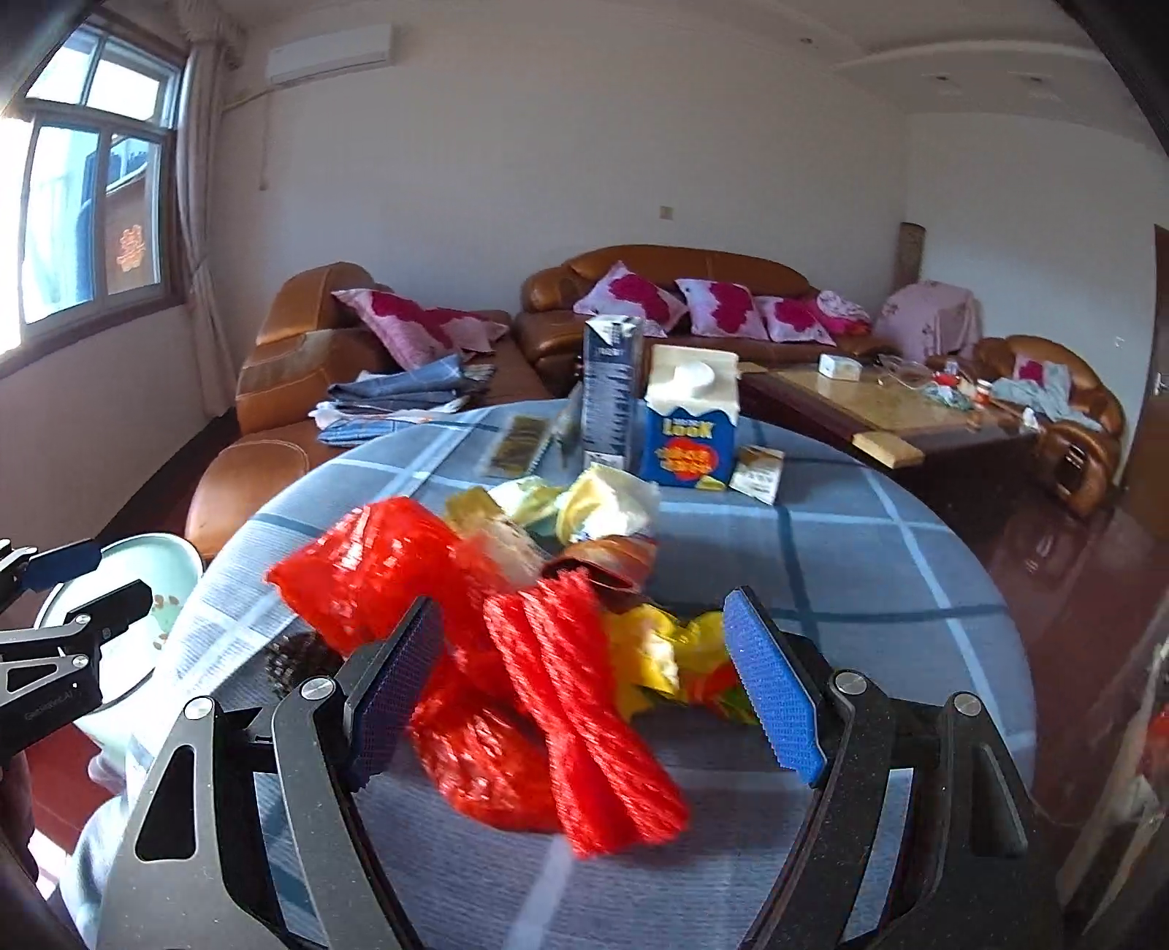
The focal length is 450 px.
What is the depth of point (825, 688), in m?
0.069
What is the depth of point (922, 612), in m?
0.209
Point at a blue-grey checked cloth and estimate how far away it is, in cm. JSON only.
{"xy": [850, 562], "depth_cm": 26.0}
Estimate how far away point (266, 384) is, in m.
1.061
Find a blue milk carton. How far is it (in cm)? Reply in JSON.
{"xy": [692, 394], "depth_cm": 33.0}
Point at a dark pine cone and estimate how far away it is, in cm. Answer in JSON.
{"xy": [294, 658], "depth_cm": 15.2}
